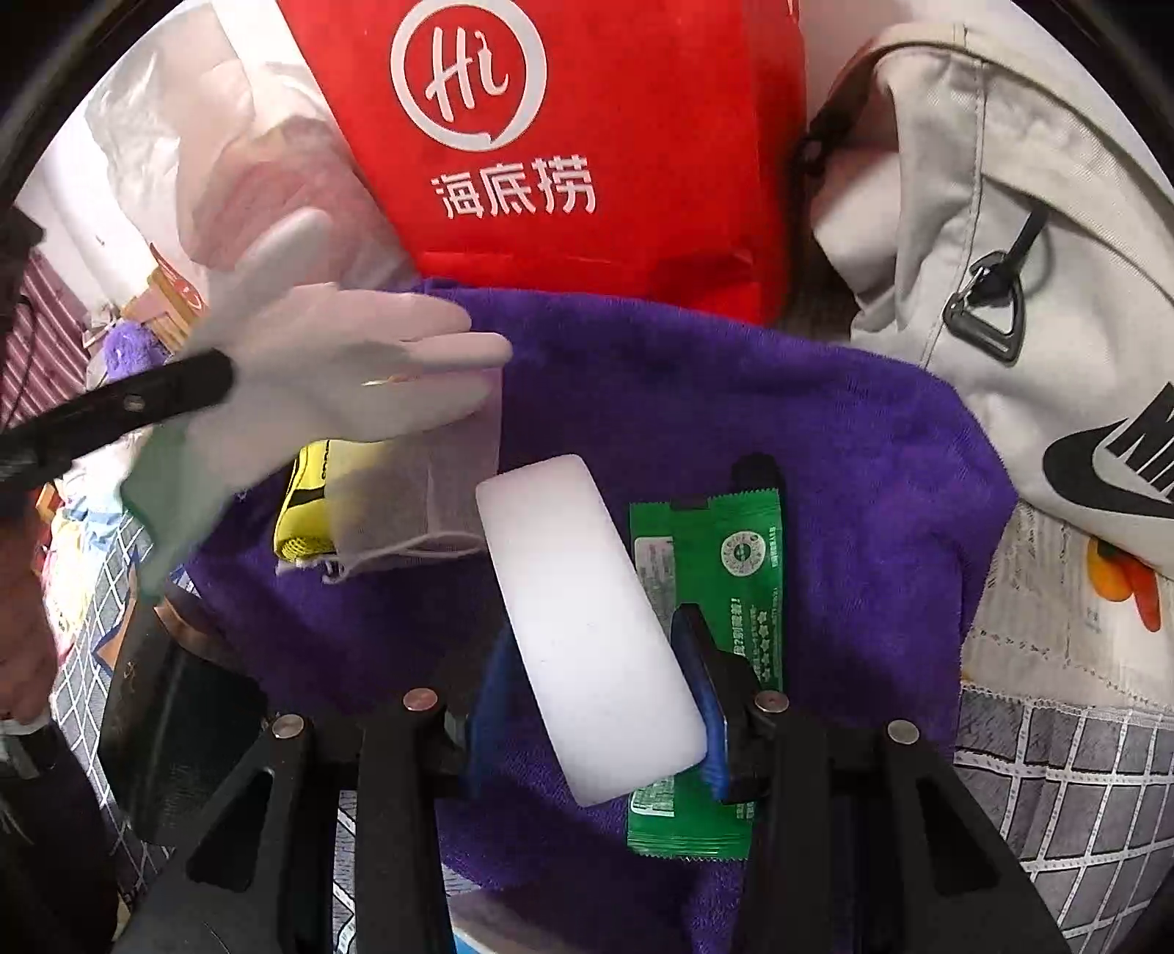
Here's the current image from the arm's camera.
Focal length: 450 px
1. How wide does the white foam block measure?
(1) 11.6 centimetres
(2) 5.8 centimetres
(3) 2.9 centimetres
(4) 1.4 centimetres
(3) 2.9 centimetres
